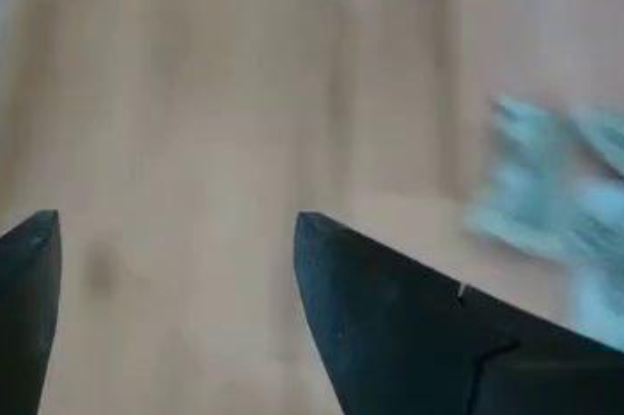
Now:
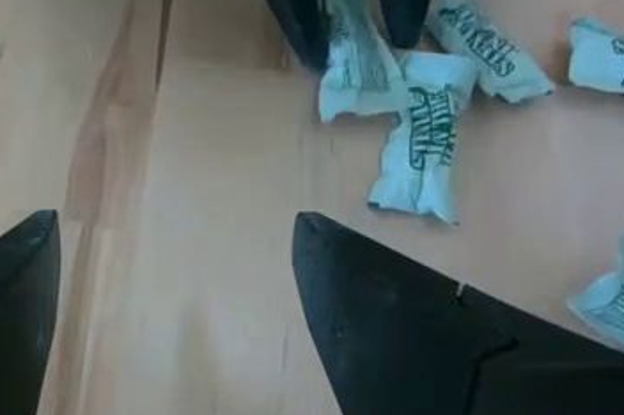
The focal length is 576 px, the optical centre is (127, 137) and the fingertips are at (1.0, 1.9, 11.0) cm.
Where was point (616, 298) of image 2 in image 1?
out of view
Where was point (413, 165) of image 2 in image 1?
[611, 306]
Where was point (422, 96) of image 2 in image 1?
[605, 229]
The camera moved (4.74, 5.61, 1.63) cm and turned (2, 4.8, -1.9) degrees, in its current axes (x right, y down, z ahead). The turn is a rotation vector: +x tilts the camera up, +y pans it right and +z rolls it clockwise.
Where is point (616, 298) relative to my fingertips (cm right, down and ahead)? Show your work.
In image 1: out of view, so can't triangulate
Estimated depth ≈ 15.9 cm
Right of the camera ≈ 13.7 cm
Down from the camera ≈ 4.5 cm
Offset = (right, down, depth) - fingertips = (13.7, 4.5, 15.9) - (1.0, 1.9, 11.0) = (12.7, 2.6, 4.9) cm
Would the fingertips close on that exact spot? no
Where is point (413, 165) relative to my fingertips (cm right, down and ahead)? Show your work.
In image 1: (611, 306)
Lens distortion: small
Corrected for the turn = (611, 306) rotated by (-2, -4.8, 1.9) degrees = (533, 331)
Shift in y = 331 - 165 = 166 px
Pixels from centre = 331 - 137 = 194 px
Depth = (focal length * move down - pixels from centre * move ahead) / shift = (576 * 5.61 - 194 * 1.63) / 166 = (3231.36 - 316.22) / 166 = 2915.14 / 166 = 17.6 cm
Right of the camera = (x - centre x) * depth / focal length = (413 - 127) * 17.6 / 576 = 8.7 cm
Down from the camera = (y - centre y) * depth / focal length = (165 - 137) * 17.6 / 576 = 0.9 cm
Offset = (right, down, depth) - fingertips = (8.7, 0.9, 17.6) - (1.0, 1.9, 11.0) = (7.7, -1.0, 6.6) cm
Would the fingertips close on that exact spot? no
